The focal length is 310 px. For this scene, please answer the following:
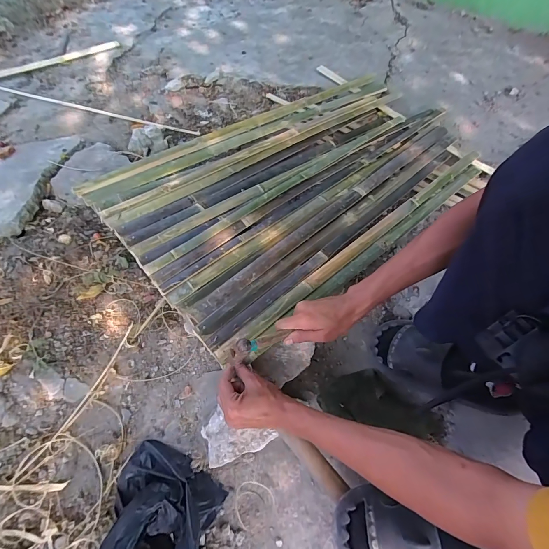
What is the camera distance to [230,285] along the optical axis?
0.63 m

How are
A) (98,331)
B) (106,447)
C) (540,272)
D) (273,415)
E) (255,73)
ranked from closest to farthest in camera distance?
(540,272) → (273,415) → (106,447) → (98,331) → (255,73)

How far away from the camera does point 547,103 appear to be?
1.13 m

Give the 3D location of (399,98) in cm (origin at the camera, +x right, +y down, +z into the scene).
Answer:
(43.5, -61.5, 108.9)

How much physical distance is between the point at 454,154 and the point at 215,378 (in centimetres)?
92.0

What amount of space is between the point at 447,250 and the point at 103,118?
1098 mm

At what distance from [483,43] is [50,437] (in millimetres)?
1917

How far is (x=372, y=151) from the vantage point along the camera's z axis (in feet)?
3.01

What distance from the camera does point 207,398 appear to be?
599 mm

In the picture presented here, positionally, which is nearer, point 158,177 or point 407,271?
point 407,271

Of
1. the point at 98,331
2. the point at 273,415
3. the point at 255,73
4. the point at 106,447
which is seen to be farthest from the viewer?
the point at 255,73

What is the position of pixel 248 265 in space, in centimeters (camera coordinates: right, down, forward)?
(-5.4, -1.9, 65.6)

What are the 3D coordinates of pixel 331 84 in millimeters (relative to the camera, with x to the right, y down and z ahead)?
(196, -654, 1076)

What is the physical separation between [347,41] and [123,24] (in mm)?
1002

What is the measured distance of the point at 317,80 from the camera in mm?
1116

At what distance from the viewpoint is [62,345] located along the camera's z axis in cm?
62.4

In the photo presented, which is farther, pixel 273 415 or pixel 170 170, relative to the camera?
pixel 170 170

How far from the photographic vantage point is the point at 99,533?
0.50 meters

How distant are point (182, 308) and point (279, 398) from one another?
0.25 meters

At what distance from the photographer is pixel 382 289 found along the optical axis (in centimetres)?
51.7

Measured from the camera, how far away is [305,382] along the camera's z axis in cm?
62.8

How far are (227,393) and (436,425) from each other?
0.37 meters
